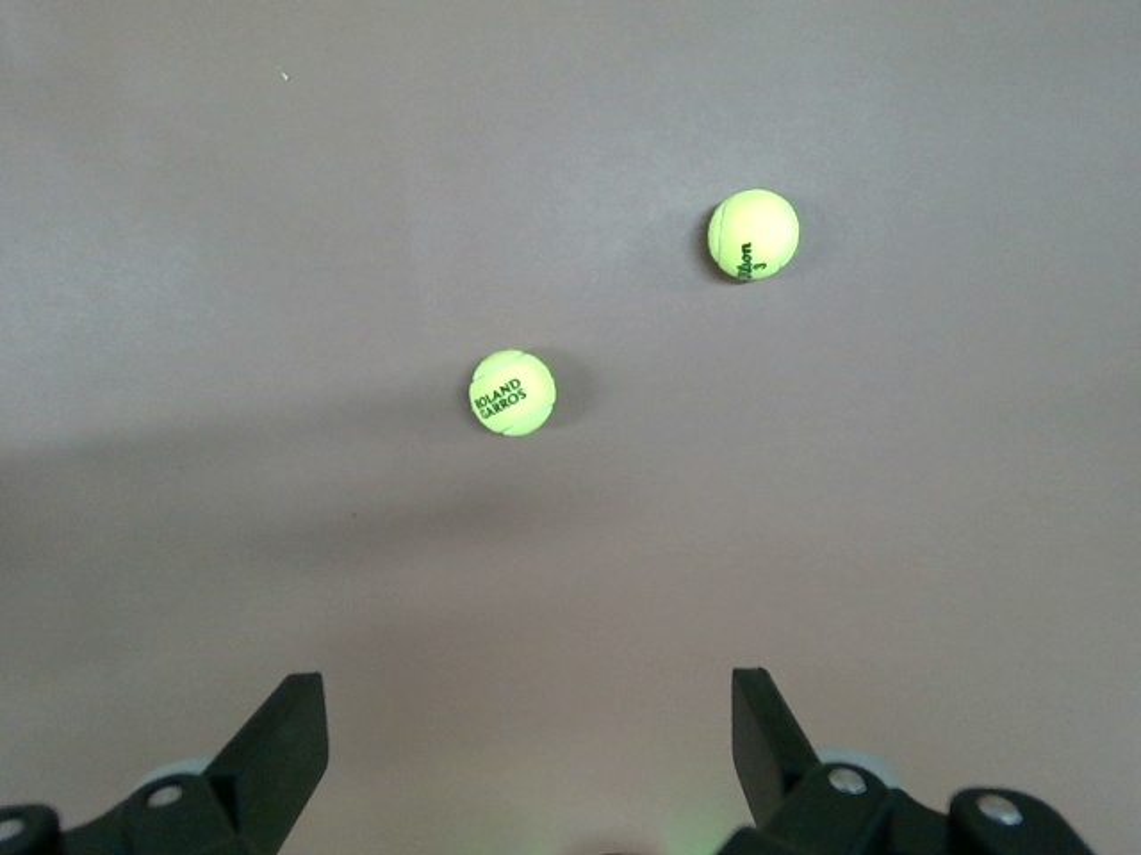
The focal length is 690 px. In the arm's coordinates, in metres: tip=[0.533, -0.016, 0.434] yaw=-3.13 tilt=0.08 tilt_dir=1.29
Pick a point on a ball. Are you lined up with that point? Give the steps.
Ball: pixel (755, 227)
Going straight down, the gripper lands at: (568, 401)
Gap right in the image ≈ 0.141 m
Gap up in the image ≈ 0.138 m
Image right, in the arm's axes = (cos(yaw), sin(yaw)) = (cos(-3.13), sin(-3.13)) = (-1.000, -0.012)
Image up, in the arm's axes = (-sin(yaw), cos(yaw)) = (0.012, -1.000)
Move = gap right * image right + gap up * image up = 0.141 * (-1.000, -0.012) + 0.138 * (0.012, -1.000) = (-0.139, -0.140) m
Target = tip + move = (0.533, -0.016) + (-0.139, -0.140) = (0.394, -0.156) m
Distance to move = sqrt((-0.139)^2 + (-0.140)^2) = 0.197 m
Lined up (within 0.02 m)? 0.197 >= 0.02, so no
